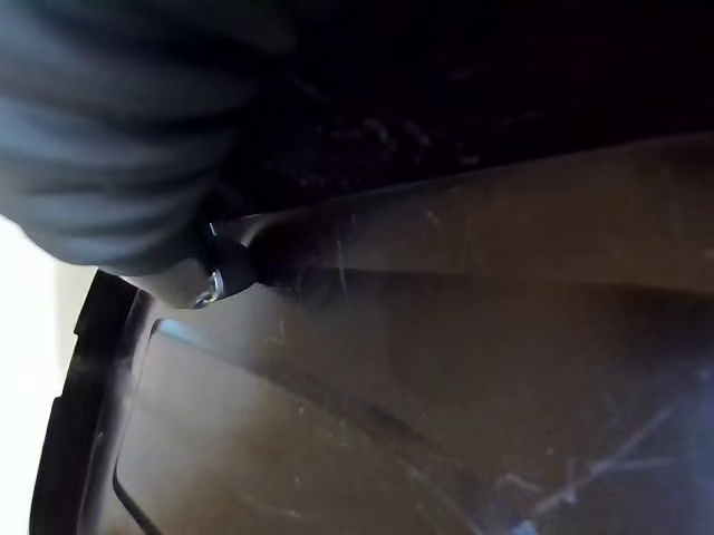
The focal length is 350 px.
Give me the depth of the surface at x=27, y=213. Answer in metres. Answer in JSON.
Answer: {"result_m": 0.060}
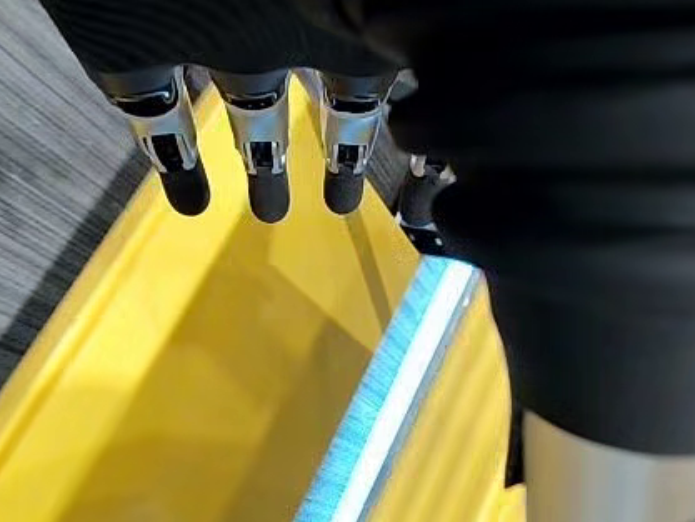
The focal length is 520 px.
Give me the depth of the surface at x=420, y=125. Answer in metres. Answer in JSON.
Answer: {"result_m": 0.061}
